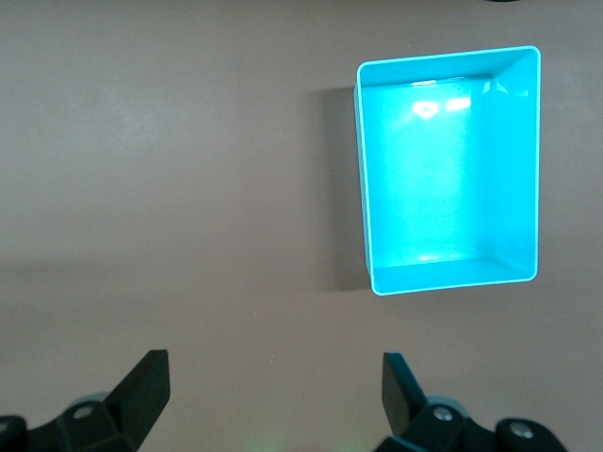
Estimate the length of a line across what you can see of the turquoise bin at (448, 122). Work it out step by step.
Real size ≈ 32.2 cm
Opposite edges: (445, 54), (462, 286)
Size in the image = sqrt((462 - 445)^2 + (286 - 54)^2) = 233 px
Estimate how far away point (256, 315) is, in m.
0.64
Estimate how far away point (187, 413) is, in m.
0.67
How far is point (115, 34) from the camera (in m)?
0.56
